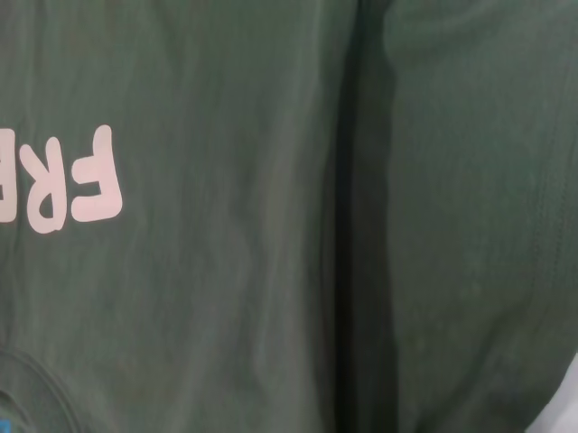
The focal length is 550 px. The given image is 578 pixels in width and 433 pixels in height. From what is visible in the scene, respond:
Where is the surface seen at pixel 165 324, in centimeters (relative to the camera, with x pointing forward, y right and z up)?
(25.5, -6.0, -4.9)

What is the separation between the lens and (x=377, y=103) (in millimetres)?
216

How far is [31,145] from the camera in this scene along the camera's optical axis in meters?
0.309

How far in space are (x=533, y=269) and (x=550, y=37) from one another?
8.0 centimetres

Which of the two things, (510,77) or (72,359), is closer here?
(510,77)

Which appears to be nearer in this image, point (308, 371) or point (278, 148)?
point (308, 371)

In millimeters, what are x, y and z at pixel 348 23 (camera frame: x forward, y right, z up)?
(224, 22, 80)

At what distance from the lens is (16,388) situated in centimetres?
29.5

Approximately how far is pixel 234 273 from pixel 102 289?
0.079 meters

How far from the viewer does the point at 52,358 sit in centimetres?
28.6

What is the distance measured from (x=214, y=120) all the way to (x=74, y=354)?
13.9 centimetres

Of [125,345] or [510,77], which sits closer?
[510,77]

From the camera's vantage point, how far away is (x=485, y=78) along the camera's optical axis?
7.83 inches

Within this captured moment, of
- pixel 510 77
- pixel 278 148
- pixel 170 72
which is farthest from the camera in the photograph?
pixel 170 72

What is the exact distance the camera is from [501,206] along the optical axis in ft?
0.632

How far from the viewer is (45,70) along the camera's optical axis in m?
0.312

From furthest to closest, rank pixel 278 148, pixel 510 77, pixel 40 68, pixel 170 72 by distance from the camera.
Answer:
pixel 40 68 > pixel 170 72 > pixel 278 148 > pixel 510 77

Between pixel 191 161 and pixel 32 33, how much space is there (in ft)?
0.487

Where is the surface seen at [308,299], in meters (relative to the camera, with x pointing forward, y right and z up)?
(0.207, 0.005, -0.030)

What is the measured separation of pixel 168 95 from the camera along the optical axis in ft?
0.874

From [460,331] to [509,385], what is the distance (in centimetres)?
2.3

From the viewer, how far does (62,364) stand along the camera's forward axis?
0.927ft
